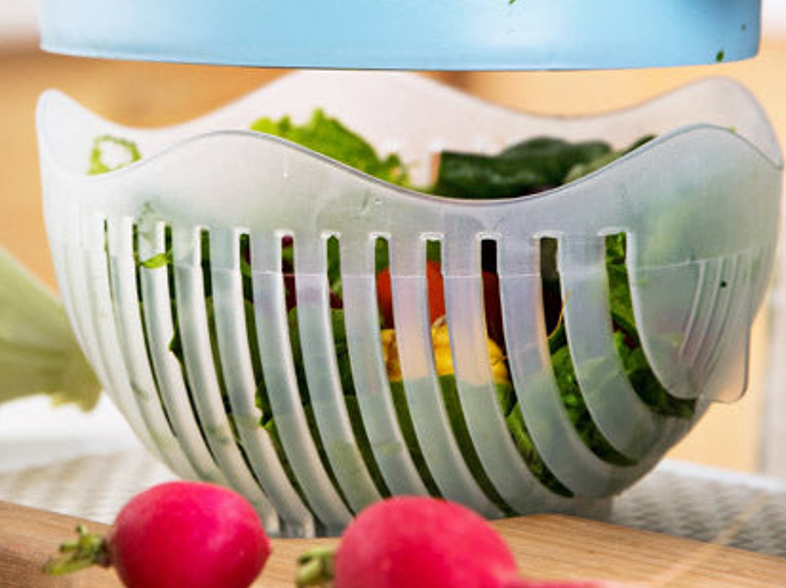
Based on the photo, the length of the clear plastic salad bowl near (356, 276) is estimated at seven inches.
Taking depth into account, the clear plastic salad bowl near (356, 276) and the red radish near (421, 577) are four inches apart.
